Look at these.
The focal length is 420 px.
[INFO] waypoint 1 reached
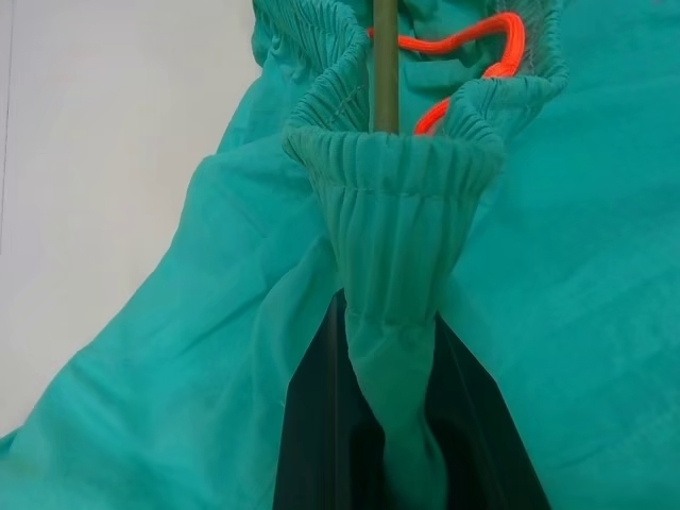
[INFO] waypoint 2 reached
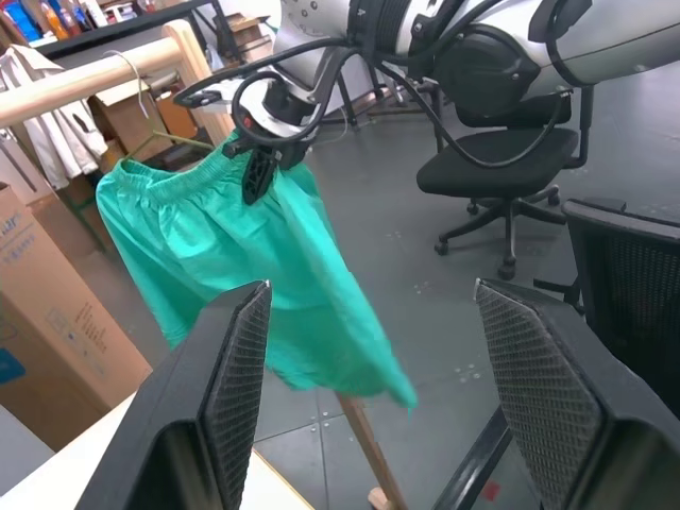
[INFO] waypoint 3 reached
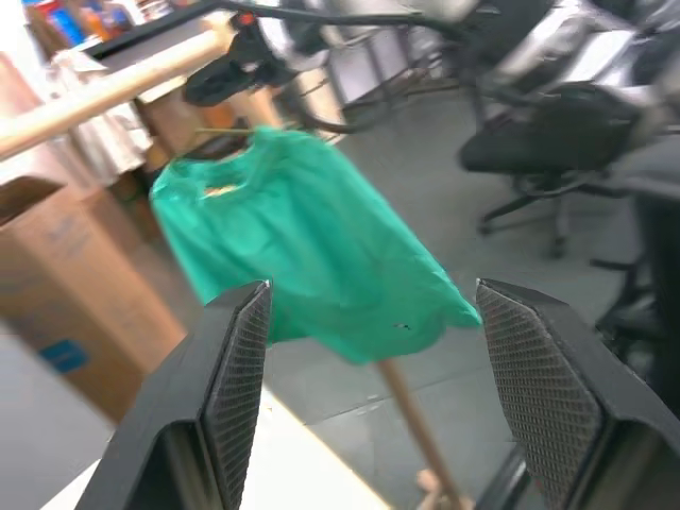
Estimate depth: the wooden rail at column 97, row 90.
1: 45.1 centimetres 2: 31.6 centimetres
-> 1: 45.1 centimetres
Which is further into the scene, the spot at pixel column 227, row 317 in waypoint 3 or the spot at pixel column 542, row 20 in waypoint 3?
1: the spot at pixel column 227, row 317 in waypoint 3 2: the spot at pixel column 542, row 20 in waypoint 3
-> 2: the spot at pixel column 542, row 20 in waypoint 3
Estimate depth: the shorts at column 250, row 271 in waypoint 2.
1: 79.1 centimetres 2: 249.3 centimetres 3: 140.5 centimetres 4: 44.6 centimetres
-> 4: 44.6 centimetres
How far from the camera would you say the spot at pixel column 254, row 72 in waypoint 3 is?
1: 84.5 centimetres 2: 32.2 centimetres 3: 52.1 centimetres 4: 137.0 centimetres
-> 2: 32.2 centimetres
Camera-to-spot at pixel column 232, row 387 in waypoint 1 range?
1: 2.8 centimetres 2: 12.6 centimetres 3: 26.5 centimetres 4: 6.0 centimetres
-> 2: 12.6 centimetres
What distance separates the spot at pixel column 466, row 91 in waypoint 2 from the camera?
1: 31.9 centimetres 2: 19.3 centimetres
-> 1: 31.9 centimetres
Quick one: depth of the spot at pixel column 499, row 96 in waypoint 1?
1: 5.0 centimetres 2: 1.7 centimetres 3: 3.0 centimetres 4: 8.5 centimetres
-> 4: 8.5 centimetres
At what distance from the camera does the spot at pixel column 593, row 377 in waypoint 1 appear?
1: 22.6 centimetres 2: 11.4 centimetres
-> 2: 11.4 centimetres
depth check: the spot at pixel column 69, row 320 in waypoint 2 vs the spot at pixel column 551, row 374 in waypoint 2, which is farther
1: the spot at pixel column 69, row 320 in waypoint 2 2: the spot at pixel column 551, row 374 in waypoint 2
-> 1: the spot at pixel column 69, row 320 in waypoint 2
